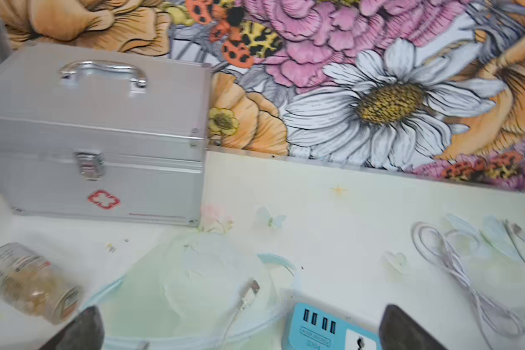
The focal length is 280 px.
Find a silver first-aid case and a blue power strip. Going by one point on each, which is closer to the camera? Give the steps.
Silver first-aid case: at (81, 126), depth ≈ 28.3 cm
Blue power strip: at (328, 344), depth ≈ 31.9 cm
Depths: 28.3 < 31.9
Closer to the camera: silver first-aid case
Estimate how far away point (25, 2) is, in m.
0.38
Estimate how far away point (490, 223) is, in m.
0.51
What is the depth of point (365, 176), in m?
0.54
